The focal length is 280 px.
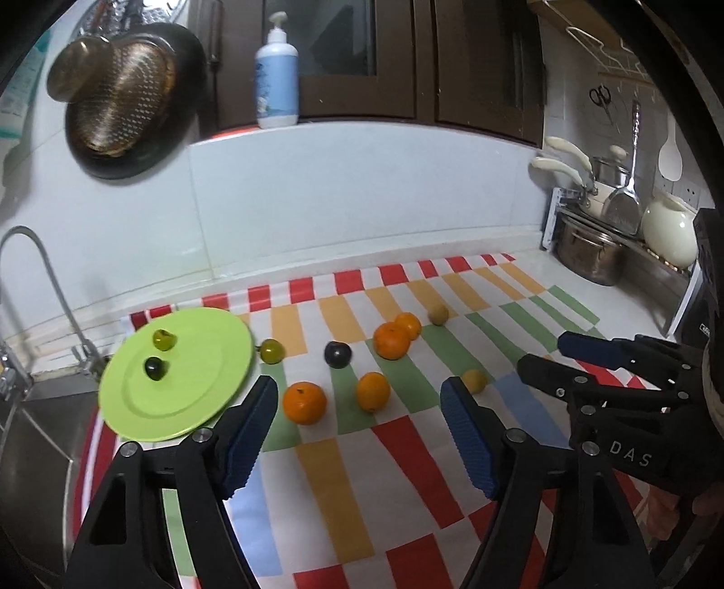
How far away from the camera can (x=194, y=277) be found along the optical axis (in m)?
0.37

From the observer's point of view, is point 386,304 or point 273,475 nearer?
point 273,475

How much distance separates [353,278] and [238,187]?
8.79 inches

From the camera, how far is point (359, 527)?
0.16 meters

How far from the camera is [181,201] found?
30.6 cm

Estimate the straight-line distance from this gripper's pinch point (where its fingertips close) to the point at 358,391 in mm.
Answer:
120

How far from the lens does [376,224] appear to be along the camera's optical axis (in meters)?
0.43

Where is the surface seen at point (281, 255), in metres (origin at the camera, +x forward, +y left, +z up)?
(0.406, 0.118, 0.079)

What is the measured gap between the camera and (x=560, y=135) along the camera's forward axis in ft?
1.52

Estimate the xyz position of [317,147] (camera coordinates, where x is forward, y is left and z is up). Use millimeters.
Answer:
(337, 57, 221)

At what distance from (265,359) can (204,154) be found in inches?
10.94

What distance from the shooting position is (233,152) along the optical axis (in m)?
0.30

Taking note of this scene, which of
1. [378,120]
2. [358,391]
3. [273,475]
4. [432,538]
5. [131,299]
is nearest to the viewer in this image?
[432,538]

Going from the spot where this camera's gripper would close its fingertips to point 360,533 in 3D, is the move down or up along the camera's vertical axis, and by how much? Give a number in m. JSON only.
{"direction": "down", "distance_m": 0.129}

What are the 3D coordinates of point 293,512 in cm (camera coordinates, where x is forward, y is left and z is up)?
(16.6, 5.0, -15.5)

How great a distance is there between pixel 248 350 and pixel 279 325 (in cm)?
7.4

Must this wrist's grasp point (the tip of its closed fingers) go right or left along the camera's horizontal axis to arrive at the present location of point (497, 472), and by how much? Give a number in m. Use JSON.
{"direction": "right", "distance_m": 0.039}

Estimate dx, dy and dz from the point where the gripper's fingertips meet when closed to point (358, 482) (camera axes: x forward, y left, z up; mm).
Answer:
(59, 0, -104)

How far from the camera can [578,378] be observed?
10.2cm

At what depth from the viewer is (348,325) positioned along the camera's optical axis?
0.36 meters

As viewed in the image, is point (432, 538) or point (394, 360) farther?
point (394, 360)

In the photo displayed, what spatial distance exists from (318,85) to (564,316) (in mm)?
540

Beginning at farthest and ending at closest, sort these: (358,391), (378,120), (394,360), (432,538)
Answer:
(378,120) > (394,360) > (358,391) > (432,538)

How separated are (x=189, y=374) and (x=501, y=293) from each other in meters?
0.47

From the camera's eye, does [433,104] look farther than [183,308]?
Yes

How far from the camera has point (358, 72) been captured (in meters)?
0.35

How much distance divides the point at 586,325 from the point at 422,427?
333mm
